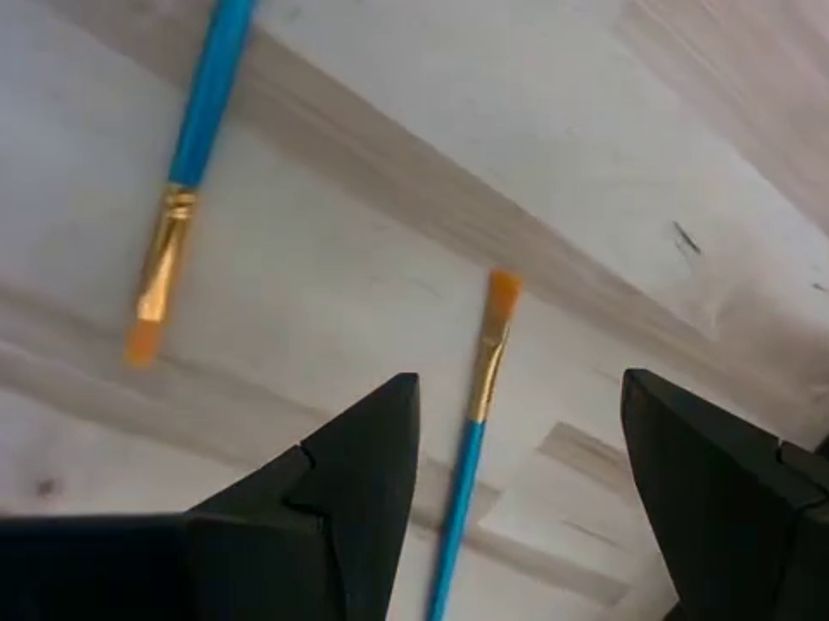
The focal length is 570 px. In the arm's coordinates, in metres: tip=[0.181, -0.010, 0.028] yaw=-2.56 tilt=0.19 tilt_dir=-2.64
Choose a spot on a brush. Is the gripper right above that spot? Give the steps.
Brush: at (506, 283)
Spot straight below the gripper: (489, 318)
Error right in the picture ≈ 0.005 m
Error up in the picture ≈ 0.009 m
Picture right, in the arm's axes = (cos(yaw), sin(yaw)) = (cos(-2.56), sin(-2.56)) = (-0.836, -0.549)
Picture up, in the arm's axes = (-sin(yaw), cos(yaw)) = (0.549, -0.836)
Move = error right × picture right + error up × picture up = 0.005 × (-0.836, -0.549) + 0.009 × (0.549, -0.836) = (0.001, -0.010) m
Goal = tip + move = (0.181, -0.010) + (0.001, -0.010) = (0.182, -0.020) m
Length of the move = √(0.001² + (-0.010)²) = 0.010 m
Lined up (within 0.02 m)? 0.010 < 0.02, so yes
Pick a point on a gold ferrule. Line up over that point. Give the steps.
Gold ferrule: at (180, 199)
Spot straight below the gripper: (489, 318)
Error right in the picture ≈ -0.068 m
Error up in the picture ≈ 0.034 m
Picture right, in the arm's axes = (cos(yaw), sin(yaw)) = (cos(-2.56), sin(-2.56)) = (-0.836, -0.549)
Picture up, in the arm's axes = (-sin(yaw), cos(yaw)) = (0.549, -0.836)
Move = error right × picture right + error up × picture up = -0.068 × (-0.836, -0.549) + 0.034 × (0.549, -0.836) = (0.076, 0.009) m
Goal = tip + move = (0.181, -0.010) + (0.076, 0.009) = (0.257, -0.001) m
Length of the move = √(0.076² + 0.009²) = 0.077 m
Lined up before moving (within 0.02 m)? 0.077 ≥ 0.02, so no
